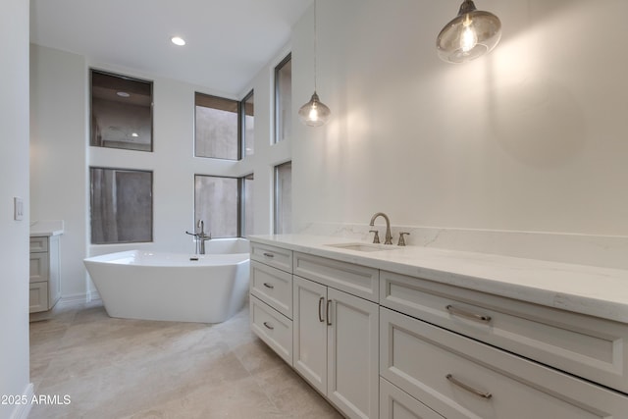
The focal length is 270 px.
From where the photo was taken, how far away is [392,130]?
6.15ft

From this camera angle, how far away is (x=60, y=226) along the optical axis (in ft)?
11.0

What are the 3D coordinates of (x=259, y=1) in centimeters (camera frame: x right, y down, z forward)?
(-54, -204, 262)

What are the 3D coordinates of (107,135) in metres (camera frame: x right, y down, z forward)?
(-2.95, -1.05, 3.81)

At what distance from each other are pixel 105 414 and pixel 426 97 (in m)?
2.65

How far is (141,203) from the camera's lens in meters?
4.04

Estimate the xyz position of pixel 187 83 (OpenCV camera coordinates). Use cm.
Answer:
(-202, -202, 429)

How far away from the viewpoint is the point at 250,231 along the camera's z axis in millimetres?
4355

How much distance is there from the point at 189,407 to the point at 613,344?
1902 millimetres

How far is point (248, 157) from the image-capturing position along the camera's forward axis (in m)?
4.21

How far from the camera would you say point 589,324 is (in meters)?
0.64

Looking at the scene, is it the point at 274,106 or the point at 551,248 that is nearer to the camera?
the point at 551,248

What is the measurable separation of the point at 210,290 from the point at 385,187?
2011 millimetres

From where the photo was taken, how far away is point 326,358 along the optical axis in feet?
4.84

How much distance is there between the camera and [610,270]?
3.17ft

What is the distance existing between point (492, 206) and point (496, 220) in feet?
0.23

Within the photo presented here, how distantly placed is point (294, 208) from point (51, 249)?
109 inches

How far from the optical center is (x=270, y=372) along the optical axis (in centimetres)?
191

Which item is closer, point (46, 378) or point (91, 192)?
point (46, 378)

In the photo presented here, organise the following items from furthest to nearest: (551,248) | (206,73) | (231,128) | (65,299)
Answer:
(231,128) > (206,73) > (65,299) > (551,248)

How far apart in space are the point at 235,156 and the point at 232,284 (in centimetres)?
272

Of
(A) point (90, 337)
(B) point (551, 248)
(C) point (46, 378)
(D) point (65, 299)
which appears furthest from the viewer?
(D) point (65, 299)

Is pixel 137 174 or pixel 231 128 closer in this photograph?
pixel 137 174
